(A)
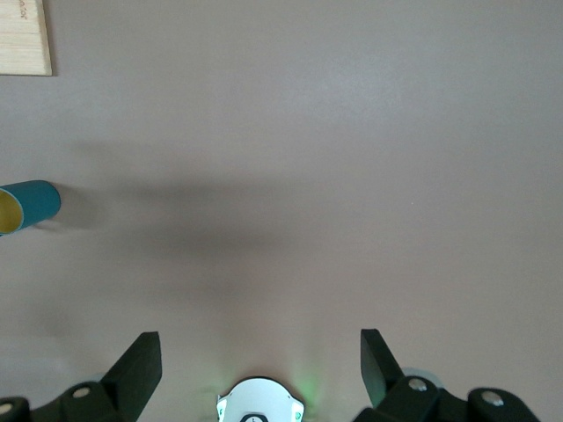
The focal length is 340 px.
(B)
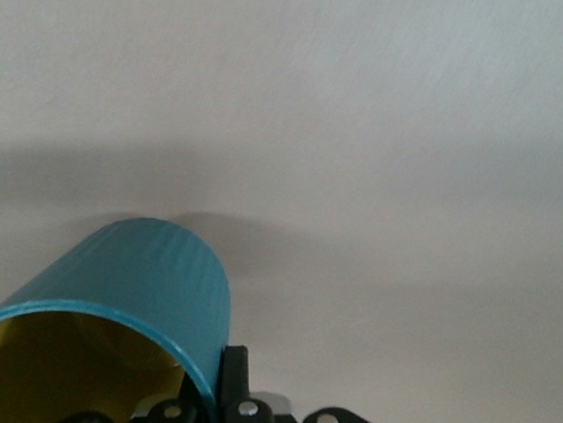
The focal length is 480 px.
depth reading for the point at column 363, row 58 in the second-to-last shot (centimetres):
56.4
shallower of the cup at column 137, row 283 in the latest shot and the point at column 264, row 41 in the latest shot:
cup at column 137, row 283 in the latest shot
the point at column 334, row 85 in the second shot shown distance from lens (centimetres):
22.4
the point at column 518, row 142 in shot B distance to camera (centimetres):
23.6
